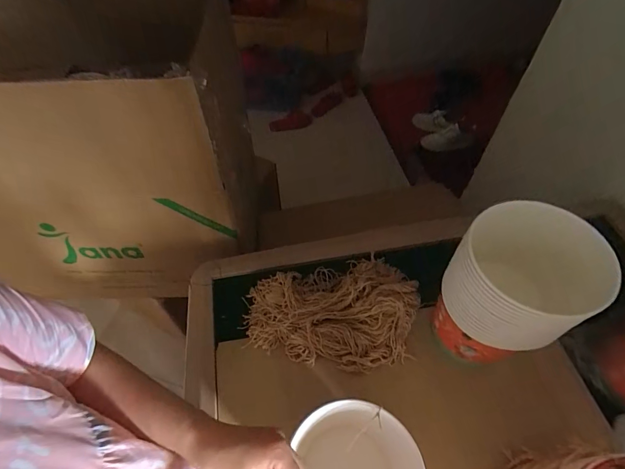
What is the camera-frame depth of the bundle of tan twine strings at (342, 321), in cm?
64.7
